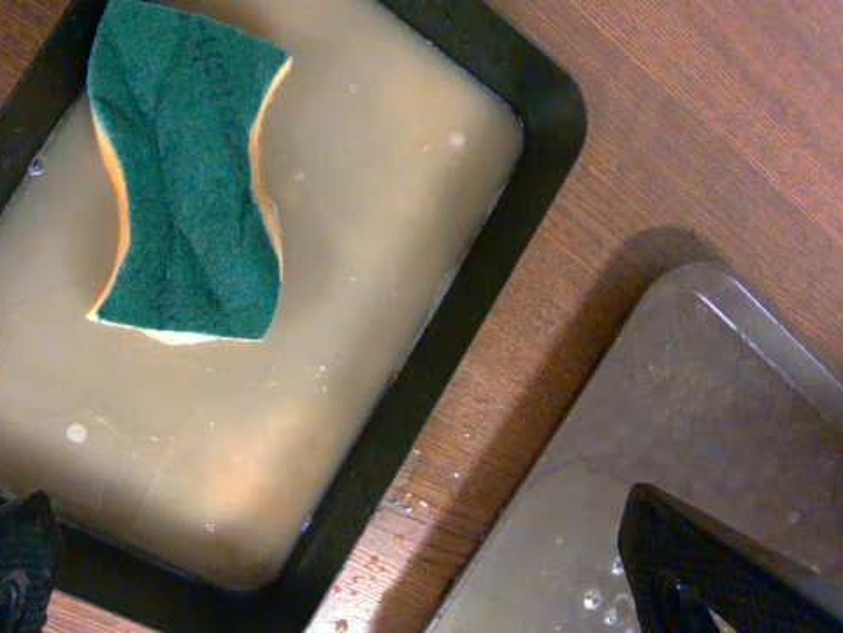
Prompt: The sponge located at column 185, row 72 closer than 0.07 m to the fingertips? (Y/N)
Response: N

